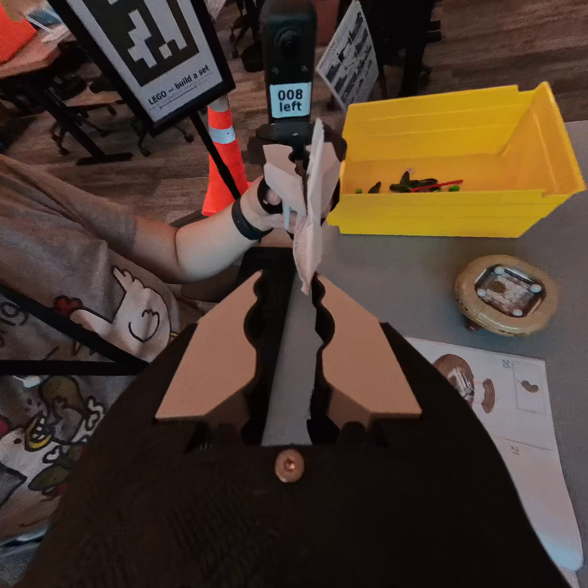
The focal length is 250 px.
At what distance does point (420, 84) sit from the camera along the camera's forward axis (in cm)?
167.0

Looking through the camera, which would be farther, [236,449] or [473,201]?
[473,201]

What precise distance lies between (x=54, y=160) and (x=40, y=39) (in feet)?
3.472

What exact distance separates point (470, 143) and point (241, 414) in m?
0.575

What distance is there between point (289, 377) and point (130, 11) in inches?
28.20

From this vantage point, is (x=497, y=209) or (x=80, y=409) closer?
(x=80, y=409)

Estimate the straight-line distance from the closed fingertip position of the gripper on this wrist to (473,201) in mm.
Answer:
300

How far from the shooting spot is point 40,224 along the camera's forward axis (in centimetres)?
28.4

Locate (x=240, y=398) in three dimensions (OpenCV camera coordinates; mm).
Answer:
(-15, 29, 68)

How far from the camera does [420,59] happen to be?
1215 mm

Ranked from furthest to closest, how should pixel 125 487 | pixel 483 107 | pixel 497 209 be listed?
pixel 483 107, pixel 497 209, pixel 125 487

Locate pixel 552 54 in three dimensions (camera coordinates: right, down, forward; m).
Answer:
(1.622, -1.501, 1.545)

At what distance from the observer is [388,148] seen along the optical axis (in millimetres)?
472

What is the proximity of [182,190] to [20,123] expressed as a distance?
3.018 metres

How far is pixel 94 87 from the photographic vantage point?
1.745 meters

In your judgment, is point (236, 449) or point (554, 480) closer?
point (236, 449)

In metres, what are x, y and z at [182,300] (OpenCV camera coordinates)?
(-0.201, 0.011, 0.443)

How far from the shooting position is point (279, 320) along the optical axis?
37.6 centimetres

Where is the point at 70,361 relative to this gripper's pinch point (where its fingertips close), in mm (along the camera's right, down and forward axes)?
(-239, 86, 112)

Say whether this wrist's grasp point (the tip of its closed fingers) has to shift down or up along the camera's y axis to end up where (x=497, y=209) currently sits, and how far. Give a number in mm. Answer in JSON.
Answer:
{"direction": "up", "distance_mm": 97}

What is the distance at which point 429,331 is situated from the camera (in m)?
0.340

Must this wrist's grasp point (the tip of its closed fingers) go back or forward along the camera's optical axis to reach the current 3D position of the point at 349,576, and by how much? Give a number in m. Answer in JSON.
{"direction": "back", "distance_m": 0.116}

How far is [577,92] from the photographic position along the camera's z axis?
137.3cm

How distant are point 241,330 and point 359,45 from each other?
5.261 ft

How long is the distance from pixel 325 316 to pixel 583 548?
36.4 cm

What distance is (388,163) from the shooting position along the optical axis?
0.486 meters

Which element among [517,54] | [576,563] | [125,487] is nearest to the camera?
[125,487]
